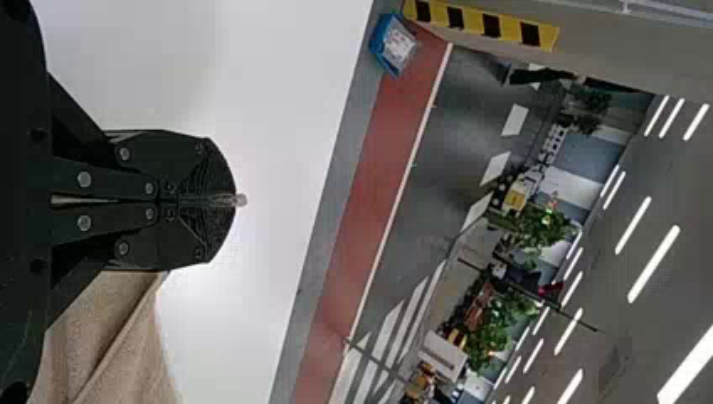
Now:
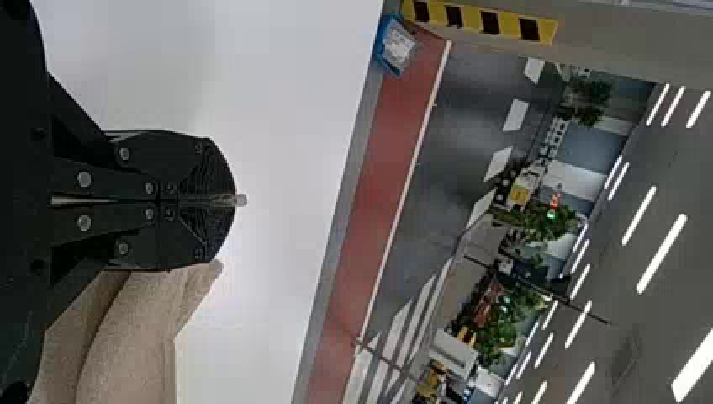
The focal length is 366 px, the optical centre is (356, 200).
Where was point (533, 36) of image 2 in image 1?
[534, 41]
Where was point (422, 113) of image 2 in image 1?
[421, 114]
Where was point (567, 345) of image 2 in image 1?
[556, 352]
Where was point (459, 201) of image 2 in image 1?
[454, 205]
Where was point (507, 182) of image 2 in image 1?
[503, 187]
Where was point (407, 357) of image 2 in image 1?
[397, 358]
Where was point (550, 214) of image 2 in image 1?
[545, 220]
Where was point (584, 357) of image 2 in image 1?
[572, 364]
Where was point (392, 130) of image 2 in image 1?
[390, 130]
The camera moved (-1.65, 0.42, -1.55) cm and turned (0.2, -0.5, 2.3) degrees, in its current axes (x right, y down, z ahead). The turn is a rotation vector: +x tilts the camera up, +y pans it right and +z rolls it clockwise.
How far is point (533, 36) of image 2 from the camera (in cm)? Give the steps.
Same point in image 1: (534, 41)
Lens distortion: small
Corrected for the turn = (534, 41) rotated by (-0.2, 0.5, -2.3) degrees = (531, 35)
Shift in x = 531 - 533 = -2 px, too small to triangulate
Depth by eye ≈ 169.6 cm
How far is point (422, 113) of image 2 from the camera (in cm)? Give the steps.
Same point in image 1: (421, 114)
Lens distortion: small
Corrected for the turn = (421, 114) rotated by (-0.2, 0.5, -2.3) degrees = (421, 113)
Shift in x = 421 - 422 = -1 px, too small to triangulate
Depth by eye ≈ 290.6 cm
